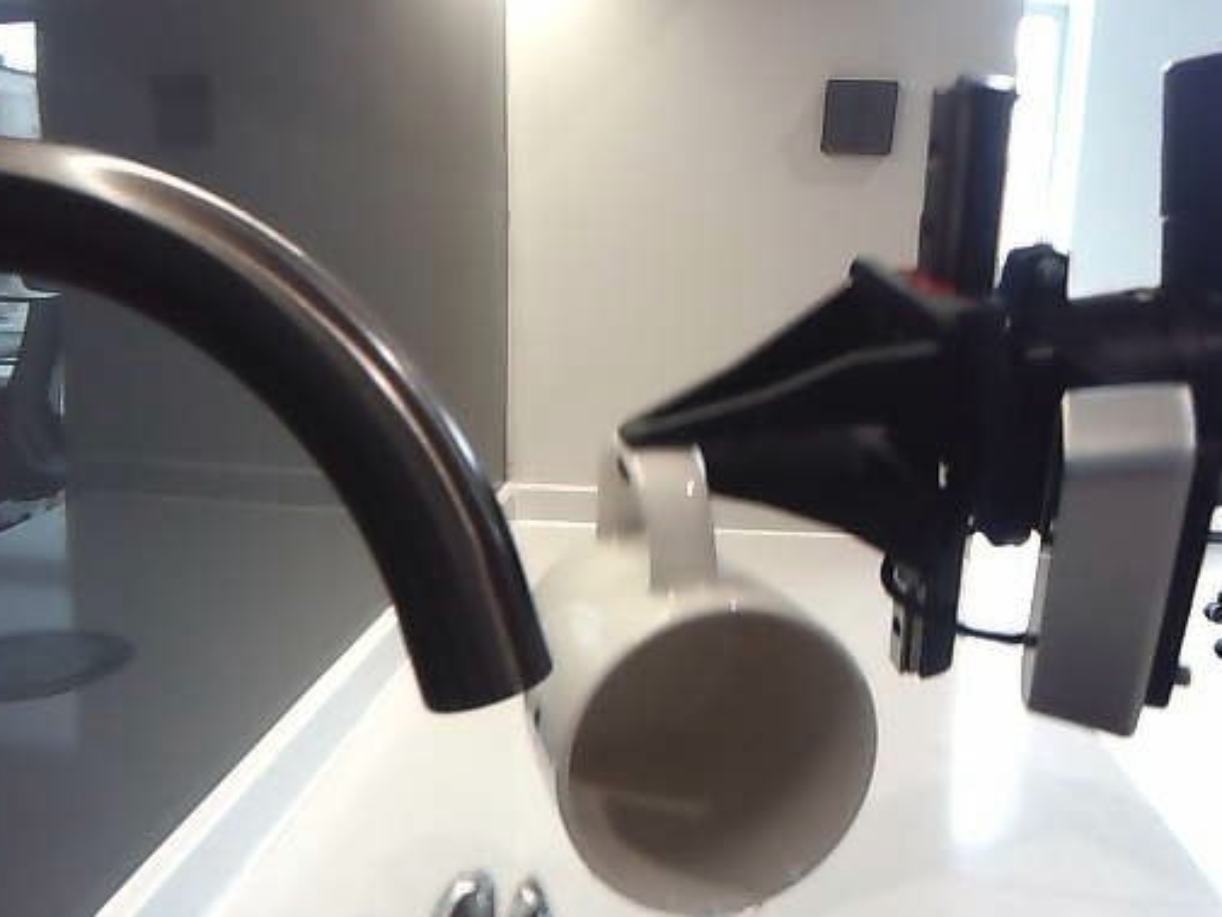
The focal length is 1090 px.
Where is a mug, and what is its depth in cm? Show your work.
Position in the image: (702, 717)
Edges: (568, 557), (802, 874)
Span in pixels = sqrt((802 - 568)^2 + (874 - 557)^2) = 394 px
Actual span: about 11.1 cm
Distance from the camera = focal length * actual span / span in pixels = 1090 * 11.1 / 394 = 30.7 cm
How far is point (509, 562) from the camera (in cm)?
18.4
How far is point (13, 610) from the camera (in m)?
0.474
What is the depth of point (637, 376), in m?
1.380
